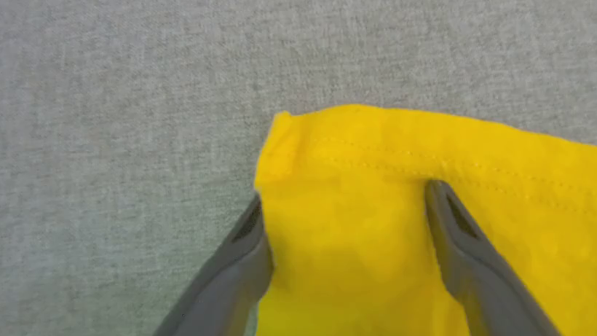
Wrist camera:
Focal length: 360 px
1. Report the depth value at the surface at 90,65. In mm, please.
127
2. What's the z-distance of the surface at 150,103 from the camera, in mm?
122
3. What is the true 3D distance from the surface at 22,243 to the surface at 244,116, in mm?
79
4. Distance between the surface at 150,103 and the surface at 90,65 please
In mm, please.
26
